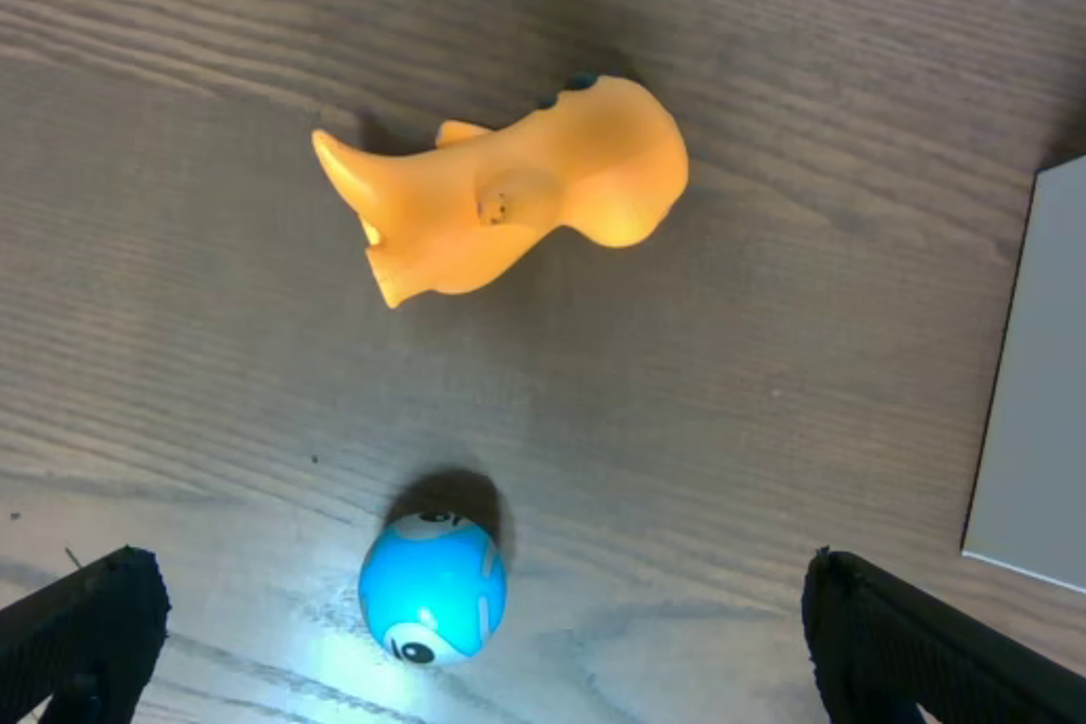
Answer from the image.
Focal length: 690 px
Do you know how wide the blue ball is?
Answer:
0.056 m
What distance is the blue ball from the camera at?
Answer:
0.252 m
